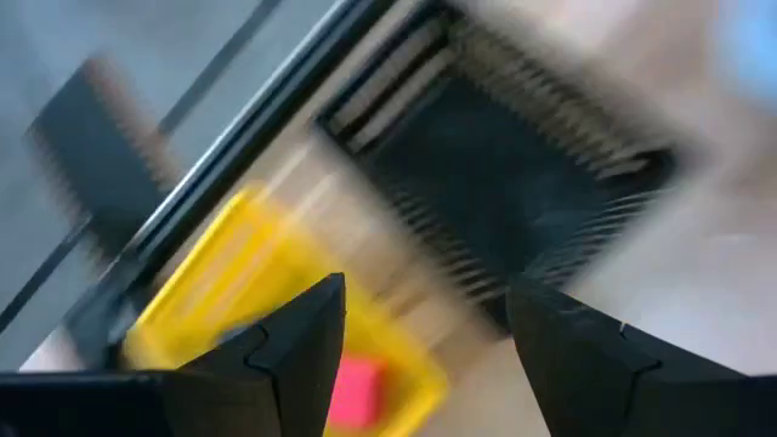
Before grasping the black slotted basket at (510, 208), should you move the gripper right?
yes

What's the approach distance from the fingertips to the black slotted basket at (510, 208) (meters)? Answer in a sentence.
The forward distance from the fingertips along the tool axis to the black slotted basket at (510, 208) is 0.123 meters.

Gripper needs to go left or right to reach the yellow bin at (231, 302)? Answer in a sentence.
In the photo, the yellow bin at (231, 302) is found to the left of the gripper.

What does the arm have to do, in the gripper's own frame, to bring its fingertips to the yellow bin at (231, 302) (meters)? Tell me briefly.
Go 0.120 meters left, 0.088 meters down and 0.136 meters forward.

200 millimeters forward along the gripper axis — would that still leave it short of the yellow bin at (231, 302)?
no

